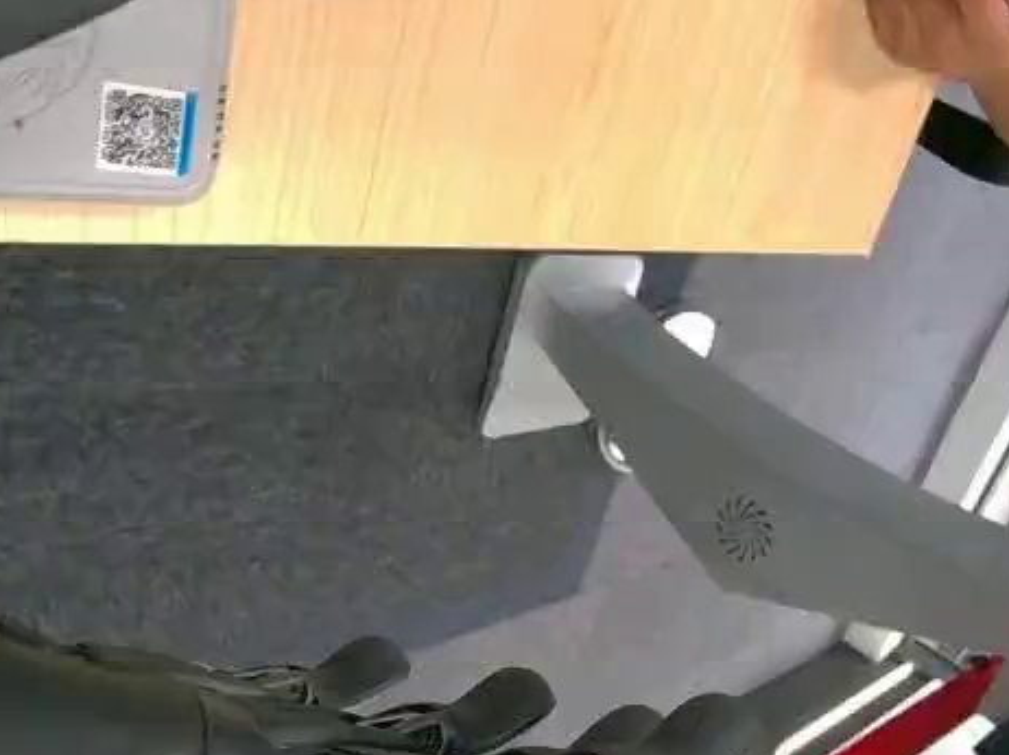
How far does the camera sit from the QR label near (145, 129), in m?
0.244

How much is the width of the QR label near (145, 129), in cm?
2.2

